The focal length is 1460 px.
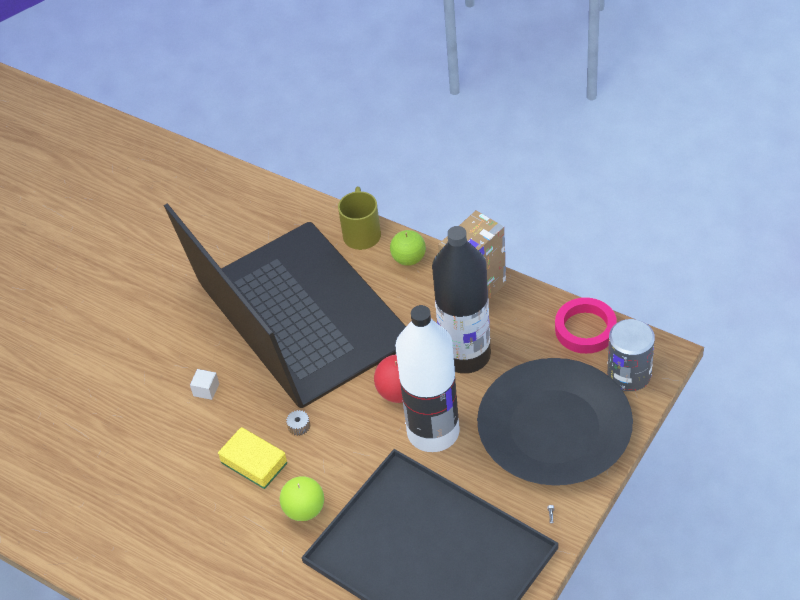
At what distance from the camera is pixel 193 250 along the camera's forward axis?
8.204 ft

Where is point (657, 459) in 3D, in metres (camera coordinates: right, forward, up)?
(0.575, 3.262, -0.356)

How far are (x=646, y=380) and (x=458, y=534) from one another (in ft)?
1.382

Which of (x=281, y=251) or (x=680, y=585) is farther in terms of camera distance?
(x=680, y=585)

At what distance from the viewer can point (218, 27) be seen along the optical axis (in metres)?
4.344

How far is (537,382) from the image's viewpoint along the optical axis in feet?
8.107

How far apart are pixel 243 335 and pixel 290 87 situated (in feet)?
5.629

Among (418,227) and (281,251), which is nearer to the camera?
(281,251)

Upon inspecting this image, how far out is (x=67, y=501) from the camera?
240.4 centimetres

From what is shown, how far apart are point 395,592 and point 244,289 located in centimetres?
67.7

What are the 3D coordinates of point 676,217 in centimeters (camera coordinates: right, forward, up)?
(70.4, 371.9, 21.0)

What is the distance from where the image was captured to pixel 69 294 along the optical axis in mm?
2693

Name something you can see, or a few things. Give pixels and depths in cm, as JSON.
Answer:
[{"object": "block", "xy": [204, 384], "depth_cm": 249.1}, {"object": "bottle", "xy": [428, 382], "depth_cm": 226.0}]

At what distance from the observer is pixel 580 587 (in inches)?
121.09

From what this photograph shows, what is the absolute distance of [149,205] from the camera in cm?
282.4

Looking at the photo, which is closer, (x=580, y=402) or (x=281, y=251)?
(x=580, y=402)

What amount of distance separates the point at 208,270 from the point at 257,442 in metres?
0.308

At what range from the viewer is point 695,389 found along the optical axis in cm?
337.5
